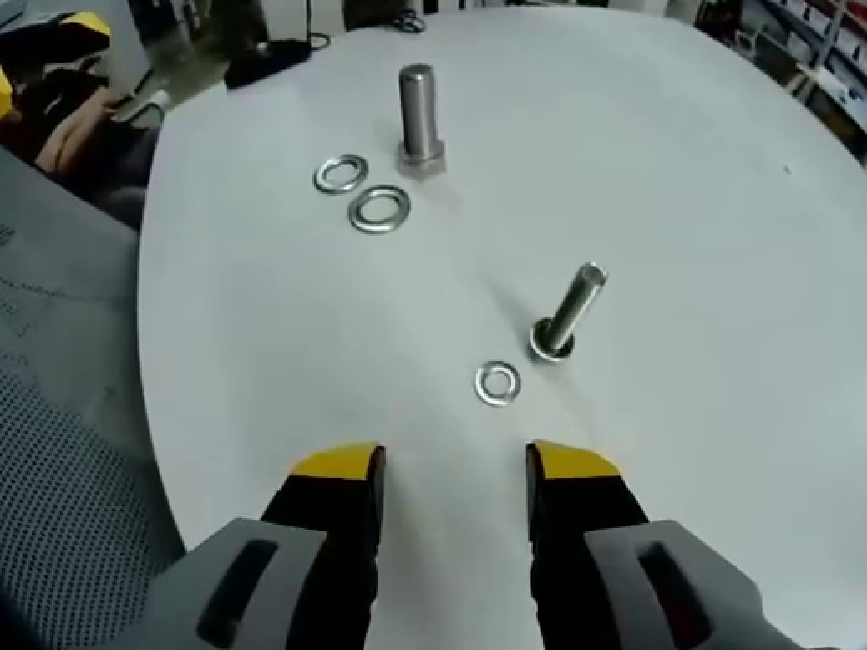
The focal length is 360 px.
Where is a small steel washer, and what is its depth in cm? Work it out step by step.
Location: (493, 398)
Edge pixels: (475, 384), (520, 384)
Span in the image = 520 - 475 = 45 px
Actual span ~ 1.9 cm
Distance = focal length * actual span / span in the image = 360 * 1.9 / 45 = 15.2 cm
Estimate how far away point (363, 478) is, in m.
0.085
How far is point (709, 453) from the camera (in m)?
0.120
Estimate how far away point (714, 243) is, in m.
0.185
